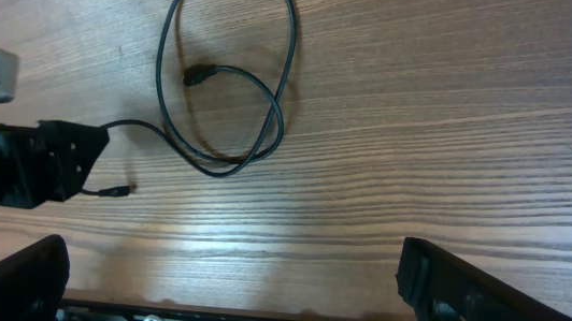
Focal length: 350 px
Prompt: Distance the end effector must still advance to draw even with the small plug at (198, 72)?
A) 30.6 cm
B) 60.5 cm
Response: A) 30.6 cm

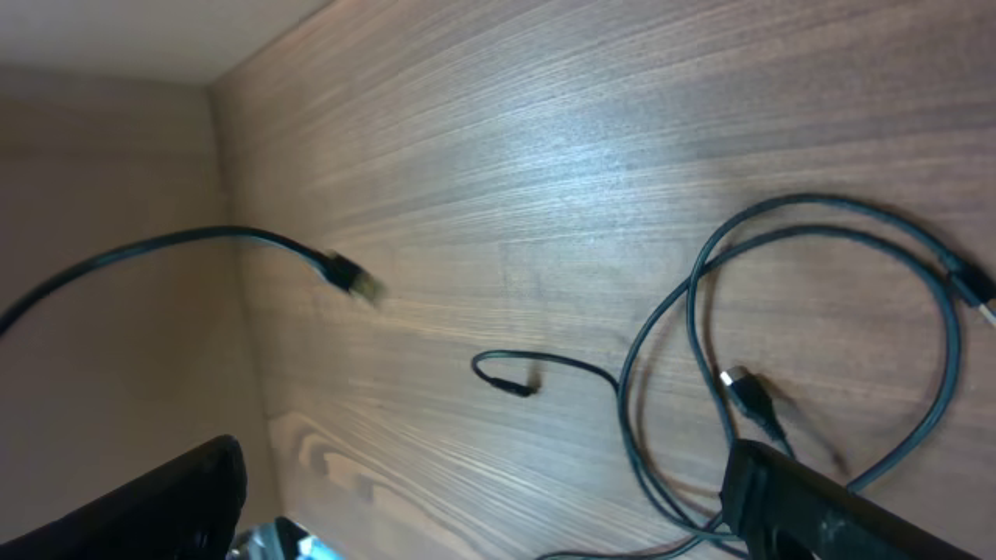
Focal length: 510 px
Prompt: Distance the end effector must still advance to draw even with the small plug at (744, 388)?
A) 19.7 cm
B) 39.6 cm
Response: A) 19.7 cm

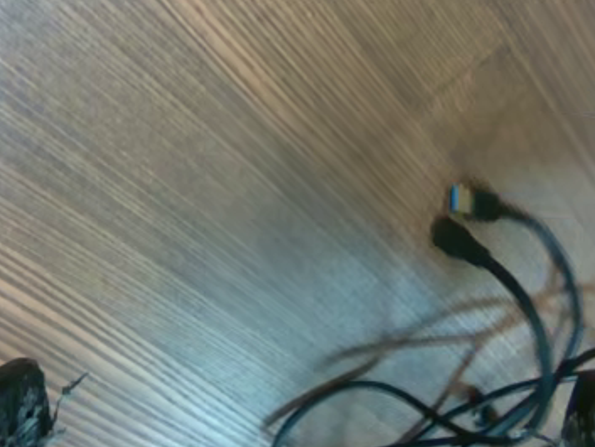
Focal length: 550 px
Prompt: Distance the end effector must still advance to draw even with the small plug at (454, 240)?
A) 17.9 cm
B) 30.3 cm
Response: A) 17.9 cm

